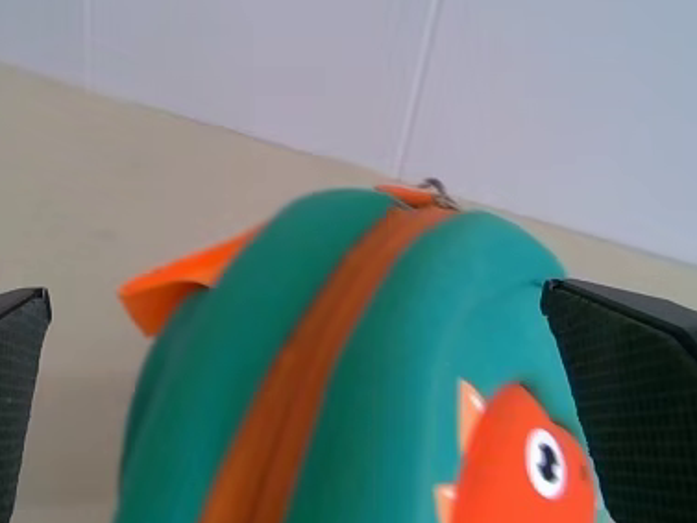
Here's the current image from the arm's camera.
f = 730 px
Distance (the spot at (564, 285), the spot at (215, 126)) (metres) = 0.550
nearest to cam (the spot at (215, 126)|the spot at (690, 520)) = spot at (690, 520)
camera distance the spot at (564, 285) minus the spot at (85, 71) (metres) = -0.529
